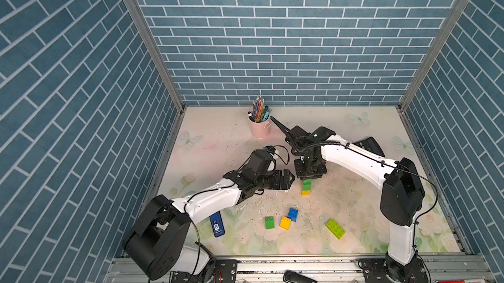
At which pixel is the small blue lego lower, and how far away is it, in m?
(293, 214), 0.838 m
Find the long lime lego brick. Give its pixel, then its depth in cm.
(339, 233), 81.7 cm
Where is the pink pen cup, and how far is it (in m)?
(260, 130), 1.055 m
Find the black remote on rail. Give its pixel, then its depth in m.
(290, 276), 0.715 m
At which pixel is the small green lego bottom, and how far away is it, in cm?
(270, 221), 83.8 cm
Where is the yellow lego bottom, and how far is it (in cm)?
(285, 223), 83.8 cm
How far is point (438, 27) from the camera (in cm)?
95.3
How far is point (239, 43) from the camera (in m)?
0.996
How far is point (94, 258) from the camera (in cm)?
69.5
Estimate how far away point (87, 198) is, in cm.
66.6
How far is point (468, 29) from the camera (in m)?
0.842
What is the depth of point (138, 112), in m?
0.915
